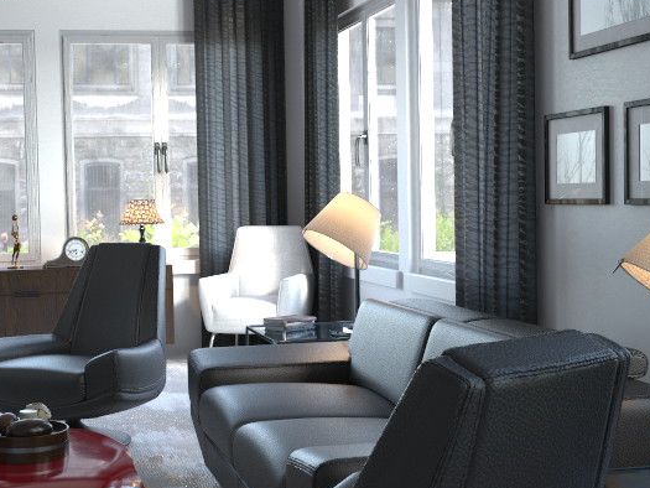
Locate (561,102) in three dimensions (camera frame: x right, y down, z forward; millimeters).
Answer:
(843, -508, 4022)

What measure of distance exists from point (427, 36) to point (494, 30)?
113cm

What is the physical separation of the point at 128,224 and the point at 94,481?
12.5ft

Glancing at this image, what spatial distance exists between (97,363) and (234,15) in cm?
352

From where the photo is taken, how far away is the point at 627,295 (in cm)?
364

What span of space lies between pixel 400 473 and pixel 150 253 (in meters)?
3.50

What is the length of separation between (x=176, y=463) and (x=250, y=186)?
3.15m

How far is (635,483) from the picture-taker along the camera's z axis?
2312mm

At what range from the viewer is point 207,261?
6986mm

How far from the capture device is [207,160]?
699cm

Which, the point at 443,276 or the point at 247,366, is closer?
the point at 247,366

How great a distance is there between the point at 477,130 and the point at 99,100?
10.5 feet

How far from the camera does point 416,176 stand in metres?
5.58

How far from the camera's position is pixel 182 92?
7.06 m

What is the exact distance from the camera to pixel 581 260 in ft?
12.9

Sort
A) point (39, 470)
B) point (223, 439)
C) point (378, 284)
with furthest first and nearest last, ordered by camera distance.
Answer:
point (378, 284), point (223, 439), point (39, 470)

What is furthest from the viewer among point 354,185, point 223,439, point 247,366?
point 354,185

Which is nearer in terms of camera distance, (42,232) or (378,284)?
(378,284)

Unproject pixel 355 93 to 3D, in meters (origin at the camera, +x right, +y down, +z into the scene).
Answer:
(0.18, -0.89, 6.55)

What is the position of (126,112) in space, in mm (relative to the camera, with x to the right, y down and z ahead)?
(-1272, -847, 6967)

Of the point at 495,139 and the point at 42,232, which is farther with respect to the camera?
the point at 42,232

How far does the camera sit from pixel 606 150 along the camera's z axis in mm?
3713

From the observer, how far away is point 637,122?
3529mm
